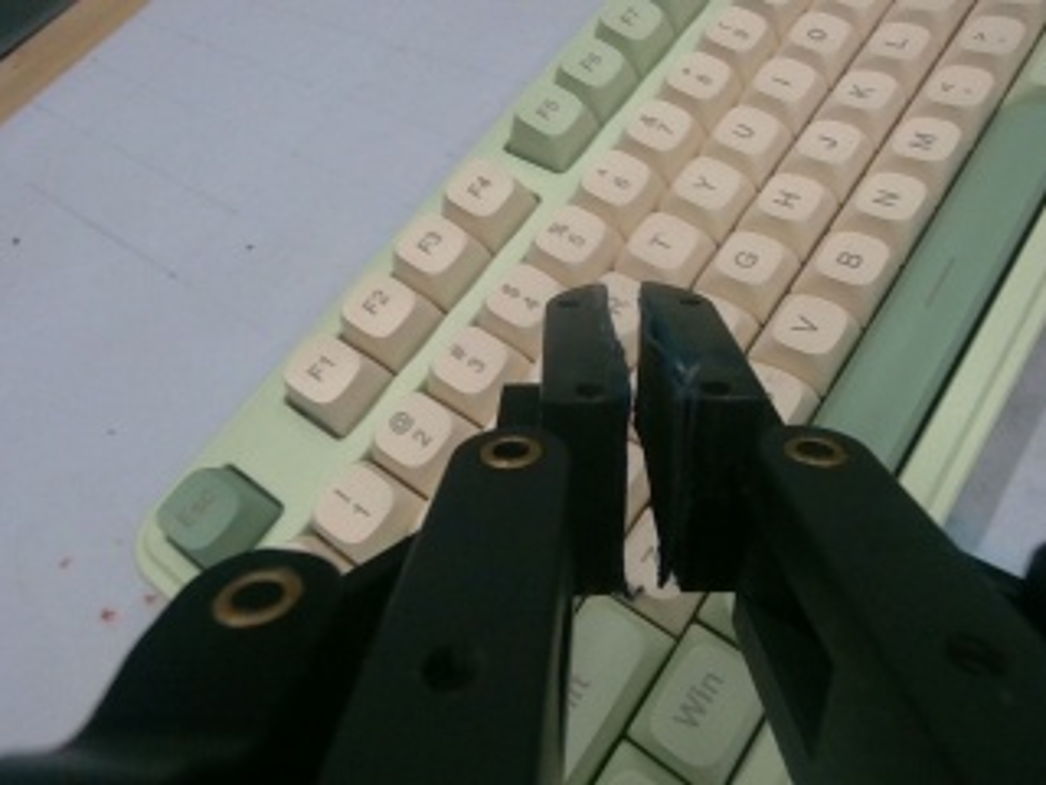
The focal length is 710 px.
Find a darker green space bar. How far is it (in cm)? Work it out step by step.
Pixel: (887, 390)
Endpoints: (915, 249), (991, 294)
Size in the image = √((991 - 915)² + (294 - 249)²) = 88 px
Physical size ≈ 1.8 cm
Depth = focal length · physical size / size in the image = 710 · 1.8 / 88 = 14.5 cm
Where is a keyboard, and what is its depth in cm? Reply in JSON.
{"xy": [838, 161], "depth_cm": 16.2}
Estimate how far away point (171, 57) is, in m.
0.303
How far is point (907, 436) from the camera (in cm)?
13.5
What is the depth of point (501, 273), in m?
0.167
